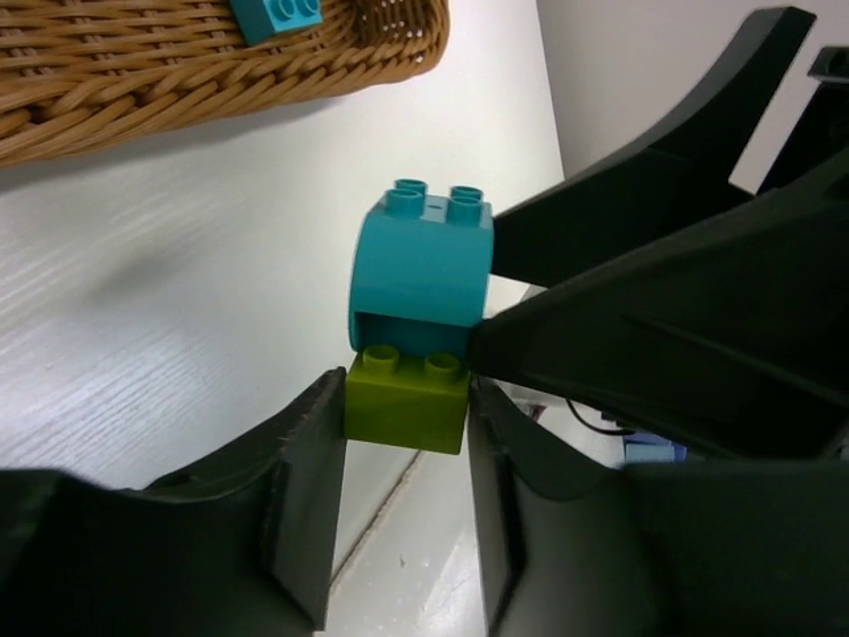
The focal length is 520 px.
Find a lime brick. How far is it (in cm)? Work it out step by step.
Position in the image: (405, 401)
Opposite edges: (399, 445), (412, 357)
Span in pixels = √((412 − 399)² + (445 − 357)²) = 89 px
Real span ≈ 2.3 cm
Depth = focal length × real span ÷ span in pixels = 520 × 2.3 ÷ 89 = 13.4 cm
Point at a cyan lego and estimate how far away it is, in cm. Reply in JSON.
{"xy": [422, 262], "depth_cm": 11.8}
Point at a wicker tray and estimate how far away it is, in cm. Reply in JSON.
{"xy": [108, 45], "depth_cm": 18.0}
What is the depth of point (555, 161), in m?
0.597
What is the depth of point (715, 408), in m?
0.123
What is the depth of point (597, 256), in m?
0.179
